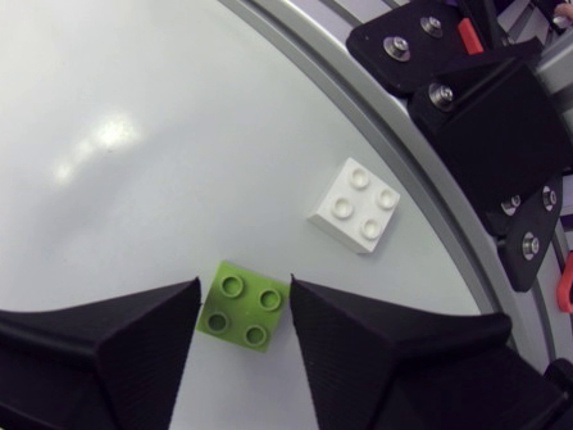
Tell me how wide the lime green duplo brick at pixel column 245, row 306 is. [mm]
31 mm wide.
How far back from the lens is the white brick at pixel column 355, row 204 in mm?
It's roughly 122 mm from the lens.
